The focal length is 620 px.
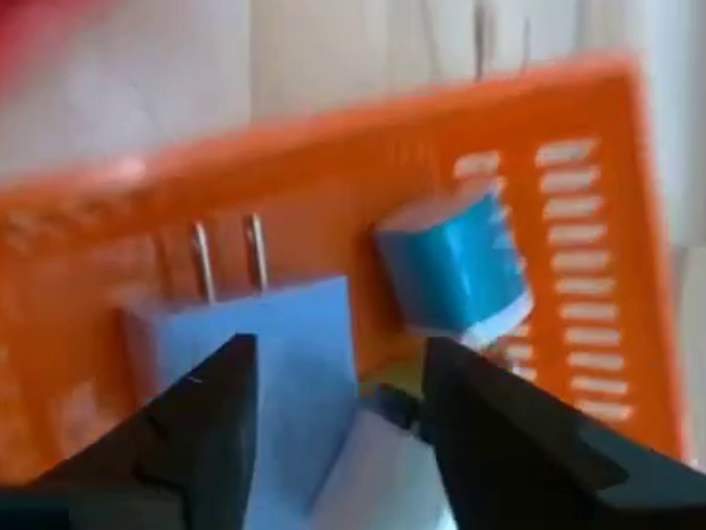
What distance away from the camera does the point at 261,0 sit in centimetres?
15.9

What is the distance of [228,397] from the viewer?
0.259 feet

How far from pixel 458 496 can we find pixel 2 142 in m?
0.113

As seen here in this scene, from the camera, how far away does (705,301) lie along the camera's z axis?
0.285m

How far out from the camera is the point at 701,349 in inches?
11.21

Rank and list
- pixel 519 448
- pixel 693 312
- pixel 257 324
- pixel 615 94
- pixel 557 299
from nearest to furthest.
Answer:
pixel 519 448, pixel 257 324, pixel 615 94, pixel 557 299, pixel 693 312

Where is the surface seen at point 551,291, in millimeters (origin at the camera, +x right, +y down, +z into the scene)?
(53, 7, 176)

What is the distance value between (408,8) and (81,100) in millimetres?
102

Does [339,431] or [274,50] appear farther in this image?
[274,50]

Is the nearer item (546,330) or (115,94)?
(115,94)

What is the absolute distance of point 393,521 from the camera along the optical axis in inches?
4.90

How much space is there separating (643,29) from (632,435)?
16.5 centimetres

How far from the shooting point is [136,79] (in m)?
0.141

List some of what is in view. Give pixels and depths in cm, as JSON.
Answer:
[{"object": "blue roll", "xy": [454, 261], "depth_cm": 15.6}]

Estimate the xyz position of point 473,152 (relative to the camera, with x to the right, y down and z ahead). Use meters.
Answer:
(0.033, -0.031, 0.177)

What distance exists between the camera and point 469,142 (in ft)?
0.565

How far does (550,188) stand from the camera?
0.553 ft
